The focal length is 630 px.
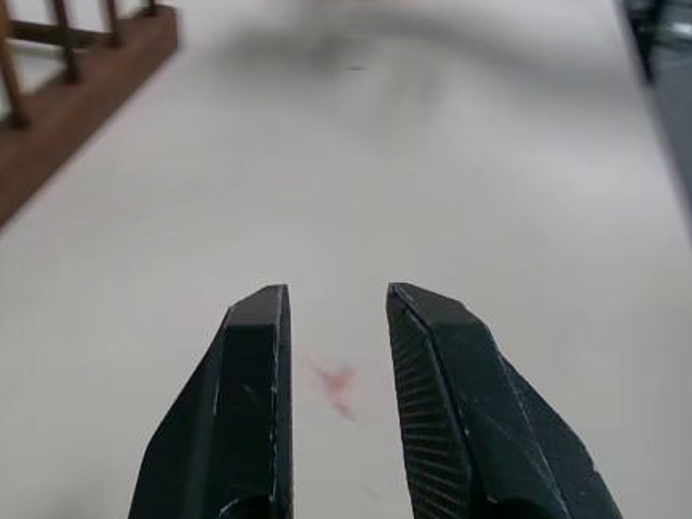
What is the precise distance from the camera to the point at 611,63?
35.3 cm

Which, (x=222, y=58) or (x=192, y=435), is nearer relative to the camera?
(x=192, y=435)

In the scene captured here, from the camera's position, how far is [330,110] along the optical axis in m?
0.29

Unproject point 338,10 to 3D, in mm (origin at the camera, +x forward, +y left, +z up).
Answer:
(378, 5, 150)

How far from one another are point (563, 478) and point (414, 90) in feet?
0.88

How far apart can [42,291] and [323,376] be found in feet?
0.31

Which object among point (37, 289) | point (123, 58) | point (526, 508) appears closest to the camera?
point (526, 508)

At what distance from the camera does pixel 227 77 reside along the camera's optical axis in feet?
1.01

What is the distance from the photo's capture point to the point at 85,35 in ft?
0.98

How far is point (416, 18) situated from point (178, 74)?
0.15 metres

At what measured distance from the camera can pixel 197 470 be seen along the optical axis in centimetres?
6.2

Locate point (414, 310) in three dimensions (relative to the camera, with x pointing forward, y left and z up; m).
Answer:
(0.086, -0.009, -0.007)

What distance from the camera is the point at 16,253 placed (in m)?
0.20

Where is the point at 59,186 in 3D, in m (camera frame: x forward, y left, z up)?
(0.233, 0.110, 0.028)

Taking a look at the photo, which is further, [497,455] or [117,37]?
[117,37]

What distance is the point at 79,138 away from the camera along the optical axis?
249mm

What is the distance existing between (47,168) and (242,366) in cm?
19.5

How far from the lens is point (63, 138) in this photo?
0.24m

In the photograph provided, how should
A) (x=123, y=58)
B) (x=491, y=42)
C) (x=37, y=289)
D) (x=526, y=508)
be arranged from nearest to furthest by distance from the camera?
(x=526, y=508)
(x=37, y=289)
(x=123, y=58)
(x=491, y=42)

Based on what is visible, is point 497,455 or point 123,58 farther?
point 123,58

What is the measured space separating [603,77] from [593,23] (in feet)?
0.24

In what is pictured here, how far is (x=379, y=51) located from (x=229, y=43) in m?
0.08

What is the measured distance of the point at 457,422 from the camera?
0.07 m
